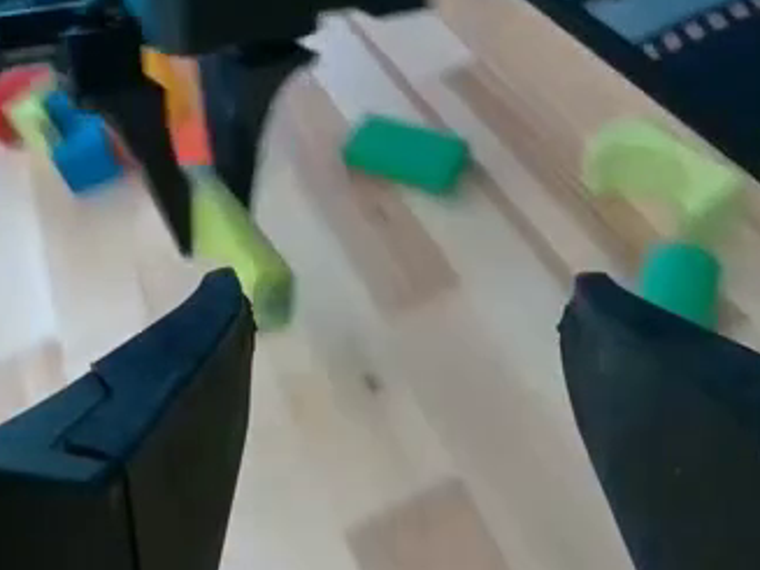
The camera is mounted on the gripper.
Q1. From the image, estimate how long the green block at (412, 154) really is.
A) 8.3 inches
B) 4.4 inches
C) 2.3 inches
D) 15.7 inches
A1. C

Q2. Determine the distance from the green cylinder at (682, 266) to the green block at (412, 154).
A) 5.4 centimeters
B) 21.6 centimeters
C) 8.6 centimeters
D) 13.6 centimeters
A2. D

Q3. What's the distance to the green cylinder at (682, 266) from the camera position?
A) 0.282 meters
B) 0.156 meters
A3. A

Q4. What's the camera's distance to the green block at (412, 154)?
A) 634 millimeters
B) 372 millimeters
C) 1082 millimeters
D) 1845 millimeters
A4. B

